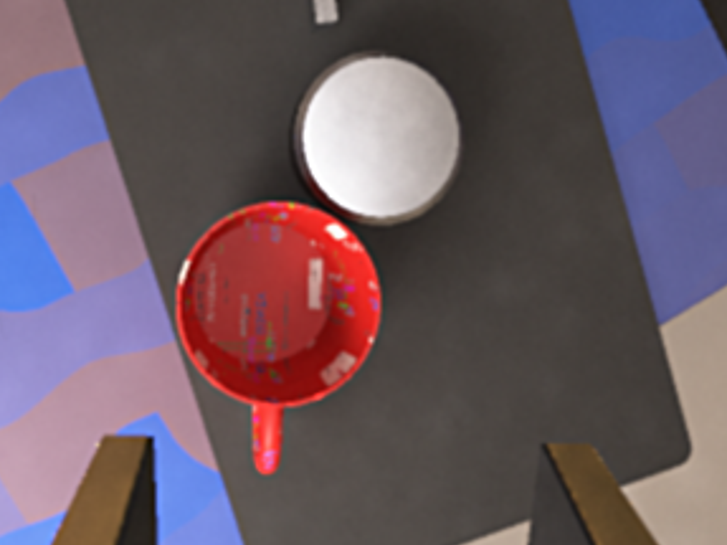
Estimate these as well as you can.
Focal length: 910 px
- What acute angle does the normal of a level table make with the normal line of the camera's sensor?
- 12°
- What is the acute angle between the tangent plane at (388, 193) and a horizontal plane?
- 0°
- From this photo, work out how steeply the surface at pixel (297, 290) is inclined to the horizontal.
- 0°
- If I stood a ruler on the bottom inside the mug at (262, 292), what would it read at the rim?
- 3.0 inches
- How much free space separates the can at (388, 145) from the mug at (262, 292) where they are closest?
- 0.5 inches
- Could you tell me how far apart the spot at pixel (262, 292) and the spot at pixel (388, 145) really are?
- 3.9 inches
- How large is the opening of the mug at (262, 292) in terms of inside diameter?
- 3.4 inches
